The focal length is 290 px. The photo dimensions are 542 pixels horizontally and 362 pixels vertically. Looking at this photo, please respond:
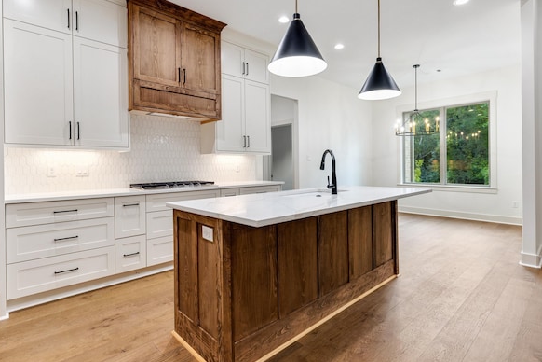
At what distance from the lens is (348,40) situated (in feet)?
14.8

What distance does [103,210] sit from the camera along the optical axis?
2.82 m

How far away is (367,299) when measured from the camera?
2609mm

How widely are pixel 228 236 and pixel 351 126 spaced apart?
6.13 meters

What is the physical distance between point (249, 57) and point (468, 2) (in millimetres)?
2764

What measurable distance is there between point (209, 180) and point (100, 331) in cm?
251

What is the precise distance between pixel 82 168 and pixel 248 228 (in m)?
2.46

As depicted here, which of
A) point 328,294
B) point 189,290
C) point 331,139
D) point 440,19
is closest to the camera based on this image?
point 189,290

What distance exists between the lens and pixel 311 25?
3.99 metres

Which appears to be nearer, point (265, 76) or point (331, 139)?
point (265, 76)

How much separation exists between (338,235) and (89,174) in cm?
275

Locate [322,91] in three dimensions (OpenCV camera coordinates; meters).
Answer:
(1.09, -1.89, 6.27)

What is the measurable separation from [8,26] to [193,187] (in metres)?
2.20

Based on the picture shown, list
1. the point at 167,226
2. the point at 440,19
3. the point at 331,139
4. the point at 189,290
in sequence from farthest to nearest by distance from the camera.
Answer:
the point at 331,139
the point at 440,19
the point at 167,226
the point at 189,290

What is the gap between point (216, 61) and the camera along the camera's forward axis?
3767 mm

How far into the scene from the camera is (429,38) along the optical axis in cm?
450

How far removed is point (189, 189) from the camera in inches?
135

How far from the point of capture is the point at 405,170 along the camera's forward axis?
7.43 meters

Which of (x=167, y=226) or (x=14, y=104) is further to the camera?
(x=167, y=226)

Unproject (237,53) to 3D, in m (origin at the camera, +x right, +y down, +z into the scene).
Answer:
(-0.47, -1.80, 4.14)

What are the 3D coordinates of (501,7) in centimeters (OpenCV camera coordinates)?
(279, -210, 366)

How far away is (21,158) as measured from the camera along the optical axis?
2822 millimetres

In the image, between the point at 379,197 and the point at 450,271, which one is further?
the point at 450,271
